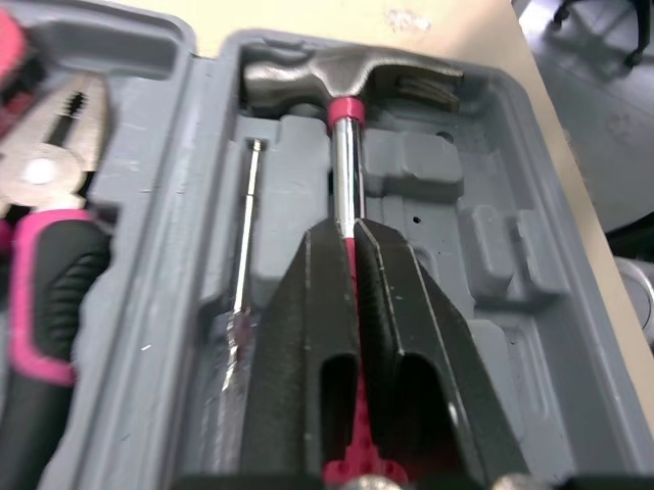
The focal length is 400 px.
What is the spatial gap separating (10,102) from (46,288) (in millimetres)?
70

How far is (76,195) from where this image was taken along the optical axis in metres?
0.113

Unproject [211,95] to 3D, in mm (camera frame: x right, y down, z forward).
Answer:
(-39, -49, 132)

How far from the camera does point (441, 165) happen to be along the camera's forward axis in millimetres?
139

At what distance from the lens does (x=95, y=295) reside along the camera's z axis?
98mm

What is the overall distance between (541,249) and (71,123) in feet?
0.514

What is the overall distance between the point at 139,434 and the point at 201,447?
0.013 metres

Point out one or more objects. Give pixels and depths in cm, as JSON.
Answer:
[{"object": "slim screwdriver", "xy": [246, 230], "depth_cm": 11.1}]

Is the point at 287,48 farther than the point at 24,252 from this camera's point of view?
Yes

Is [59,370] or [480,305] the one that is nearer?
[59,370]

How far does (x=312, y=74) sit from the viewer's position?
136 mm

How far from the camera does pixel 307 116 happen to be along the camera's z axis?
14.4 cm

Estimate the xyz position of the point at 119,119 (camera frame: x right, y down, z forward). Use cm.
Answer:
(-6.8, -4.1, 13.0)

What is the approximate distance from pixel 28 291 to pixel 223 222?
4.9cm

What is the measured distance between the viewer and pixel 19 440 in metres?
0.082

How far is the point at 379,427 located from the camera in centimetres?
6.4

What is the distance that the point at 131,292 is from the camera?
9.9cm
